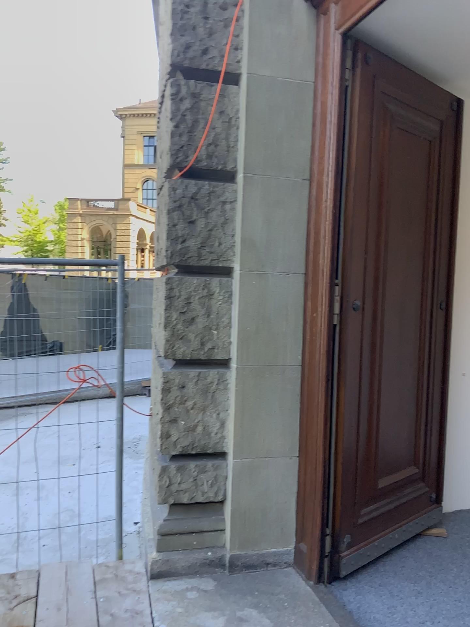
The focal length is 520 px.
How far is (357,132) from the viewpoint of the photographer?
2.71 m

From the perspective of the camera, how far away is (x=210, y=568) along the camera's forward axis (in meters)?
2.84

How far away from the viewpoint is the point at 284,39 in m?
2.75

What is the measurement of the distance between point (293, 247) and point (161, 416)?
3.81 ft

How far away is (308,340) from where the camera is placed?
2836 millimetres

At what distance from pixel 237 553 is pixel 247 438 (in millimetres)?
646

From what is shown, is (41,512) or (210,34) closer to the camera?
(210,34)

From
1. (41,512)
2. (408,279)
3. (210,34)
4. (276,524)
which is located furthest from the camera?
(41,512)

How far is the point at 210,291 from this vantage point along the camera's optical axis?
2811 mm

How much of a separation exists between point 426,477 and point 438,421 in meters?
0.37

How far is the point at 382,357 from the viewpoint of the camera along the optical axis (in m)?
2.95

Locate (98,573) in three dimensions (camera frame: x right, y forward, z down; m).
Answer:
(-0.74, 2.83, 1.45)

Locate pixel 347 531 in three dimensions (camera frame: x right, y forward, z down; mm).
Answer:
(619, 2836, 1224)

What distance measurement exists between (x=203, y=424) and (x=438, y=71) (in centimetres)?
251

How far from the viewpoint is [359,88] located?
8.85 feet

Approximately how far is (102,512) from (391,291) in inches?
107

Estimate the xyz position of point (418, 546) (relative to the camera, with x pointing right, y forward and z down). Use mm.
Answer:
(1151, 3248, 1494)

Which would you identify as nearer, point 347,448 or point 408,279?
point 347,448

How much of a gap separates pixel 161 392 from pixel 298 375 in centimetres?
75

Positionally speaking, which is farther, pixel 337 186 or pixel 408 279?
pixel 408 279

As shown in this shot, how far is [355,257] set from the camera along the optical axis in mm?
2770

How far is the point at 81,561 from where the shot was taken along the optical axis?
3.09m

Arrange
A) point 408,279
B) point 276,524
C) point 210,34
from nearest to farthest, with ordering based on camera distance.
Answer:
point 210,34 → point 276,524 → point 408,279
